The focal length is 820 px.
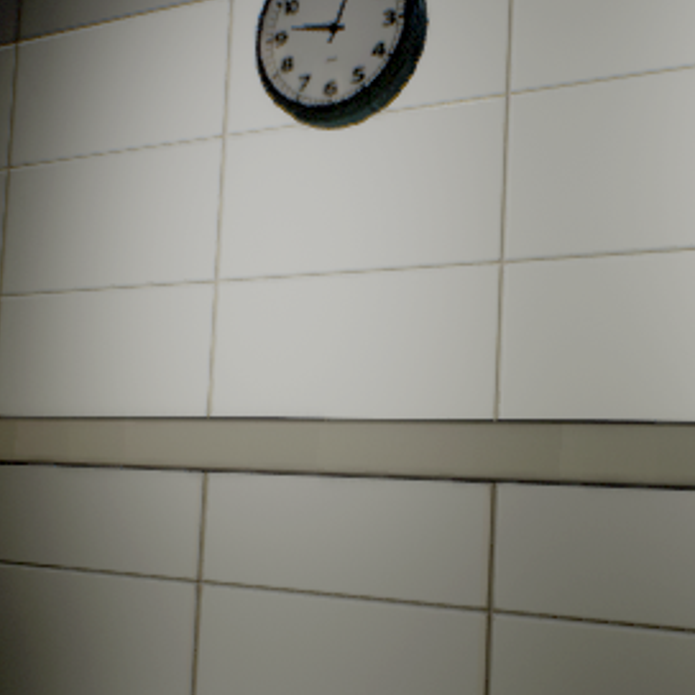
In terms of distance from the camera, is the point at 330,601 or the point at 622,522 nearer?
the point at 622,522

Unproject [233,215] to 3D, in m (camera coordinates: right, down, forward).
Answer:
(-0.36, -0.42, 2.86)

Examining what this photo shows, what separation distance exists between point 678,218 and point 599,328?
1.16ft

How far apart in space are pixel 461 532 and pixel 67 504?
1.50 m

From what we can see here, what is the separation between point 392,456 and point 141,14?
192 cm

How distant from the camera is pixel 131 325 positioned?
2990 mm

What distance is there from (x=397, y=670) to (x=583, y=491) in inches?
30.1

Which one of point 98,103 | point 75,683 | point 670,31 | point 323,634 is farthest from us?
point 98,103

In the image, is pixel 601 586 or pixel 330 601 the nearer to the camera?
pixel 601 586

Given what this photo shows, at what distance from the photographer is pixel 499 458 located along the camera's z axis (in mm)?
2228

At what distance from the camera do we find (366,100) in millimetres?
2604

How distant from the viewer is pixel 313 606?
2476 millimetres

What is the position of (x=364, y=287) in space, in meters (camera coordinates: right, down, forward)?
(0.06, -0.17, 2.58)

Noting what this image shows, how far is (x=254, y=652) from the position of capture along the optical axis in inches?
100

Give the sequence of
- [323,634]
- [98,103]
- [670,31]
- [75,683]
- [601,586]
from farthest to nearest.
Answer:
[98,103] → [75,683] → [323,634] → [670,31] → [601,586]

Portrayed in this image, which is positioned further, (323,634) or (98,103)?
(98,103)

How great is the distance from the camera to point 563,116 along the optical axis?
2.37 meters

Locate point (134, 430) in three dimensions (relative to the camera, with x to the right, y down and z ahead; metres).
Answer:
(-0.71, 0.30, 2.84)

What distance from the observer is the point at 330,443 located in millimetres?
2483

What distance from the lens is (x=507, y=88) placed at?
247 cm

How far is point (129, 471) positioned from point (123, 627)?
1.75ft

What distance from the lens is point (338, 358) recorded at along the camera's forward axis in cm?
258

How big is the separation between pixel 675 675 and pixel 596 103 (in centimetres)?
158
